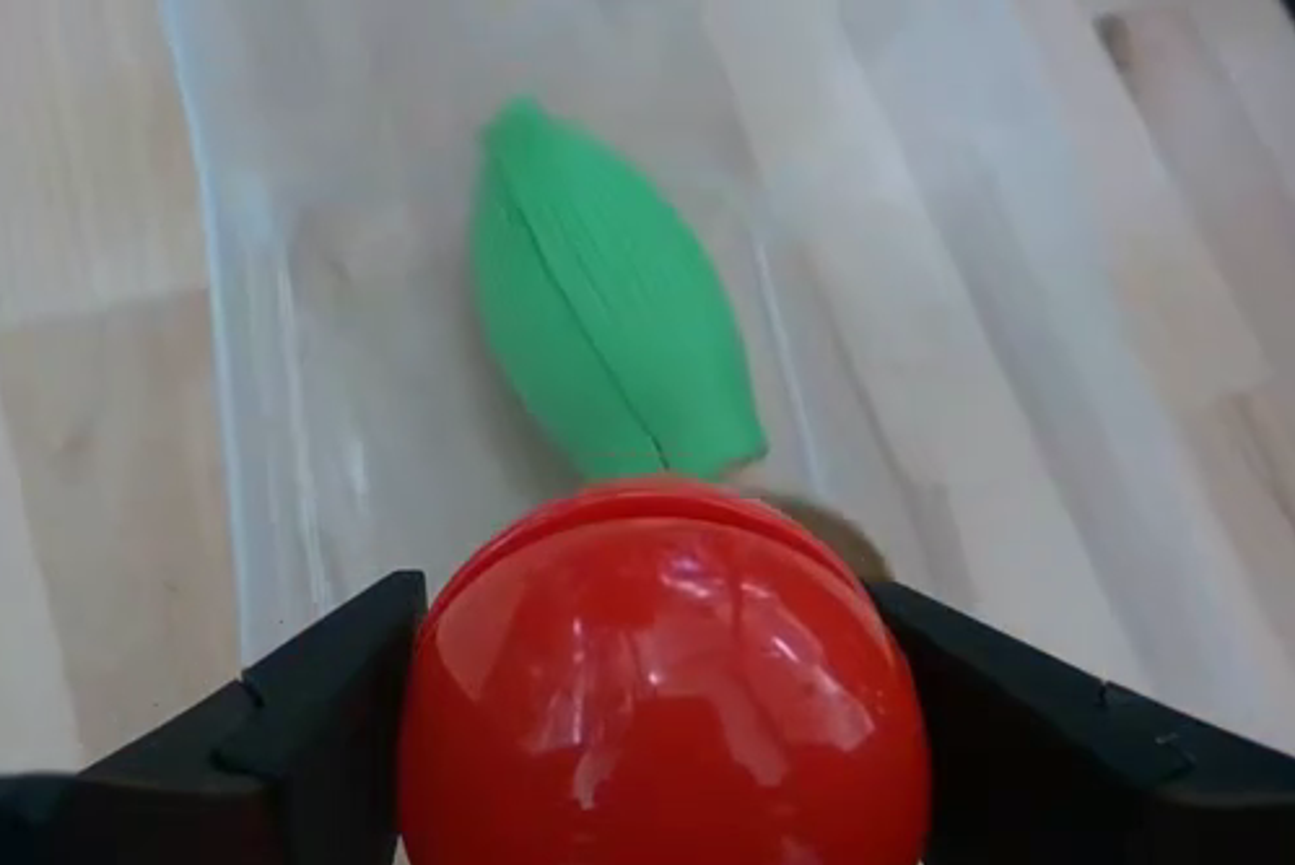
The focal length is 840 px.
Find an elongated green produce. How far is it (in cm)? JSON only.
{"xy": [611, 328], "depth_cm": 14.9}
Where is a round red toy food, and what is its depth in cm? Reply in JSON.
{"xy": [668, 770], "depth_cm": 7.2}
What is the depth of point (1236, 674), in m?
0.220
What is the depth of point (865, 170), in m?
0.234
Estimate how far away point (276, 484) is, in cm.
17.4
